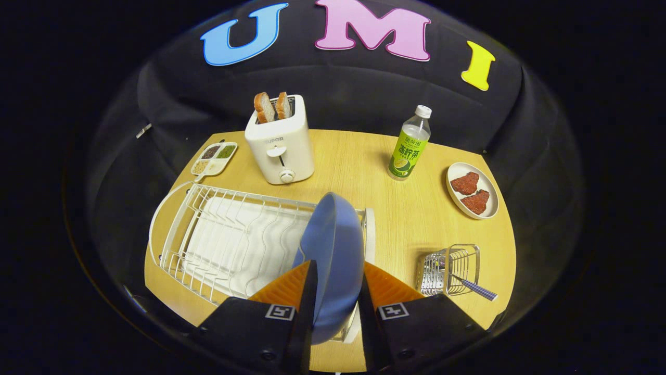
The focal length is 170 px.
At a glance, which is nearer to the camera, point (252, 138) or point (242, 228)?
point (252, 138)

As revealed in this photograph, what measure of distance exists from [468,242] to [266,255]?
0.436 meters

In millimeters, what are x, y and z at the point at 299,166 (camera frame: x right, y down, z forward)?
(-79, -66, 348)

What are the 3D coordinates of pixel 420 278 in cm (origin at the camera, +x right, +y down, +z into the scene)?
(15.4, 18.1, 25.5)

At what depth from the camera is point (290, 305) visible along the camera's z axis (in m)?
0.072

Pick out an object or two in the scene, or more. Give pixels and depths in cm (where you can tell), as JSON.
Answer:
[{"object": "smooth blue plate", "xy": [333, 245]}, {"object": "desk", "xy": [385, 208], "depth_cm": 36.1}, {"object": "metal basket", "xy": [450, 268]}, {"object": "spoon", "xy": [471, 285]}, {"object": "white wire dish rack", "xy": [228, 239]}]

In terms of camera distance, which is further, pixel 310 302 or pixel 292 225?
pixel 292 225

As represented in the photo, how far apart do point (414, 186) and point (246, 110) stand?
0.593m

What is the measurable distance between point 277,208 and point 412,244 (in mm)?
289

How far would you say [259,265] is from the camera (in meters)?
0.266

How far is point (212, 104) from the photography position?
39.6 cm

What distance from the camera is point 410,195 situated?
0.379 m

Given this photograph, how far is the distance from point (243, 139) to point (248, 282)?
0.497m

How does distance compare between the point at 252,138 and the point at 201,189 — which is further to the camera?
the point at 201,189

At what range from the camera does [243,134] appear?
1.673 ft

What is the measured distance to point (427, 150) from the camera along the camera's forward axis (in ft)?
1.555

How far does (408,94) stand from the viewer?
0.414m

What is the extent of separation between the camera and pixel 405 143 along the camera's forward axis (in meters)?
0.305
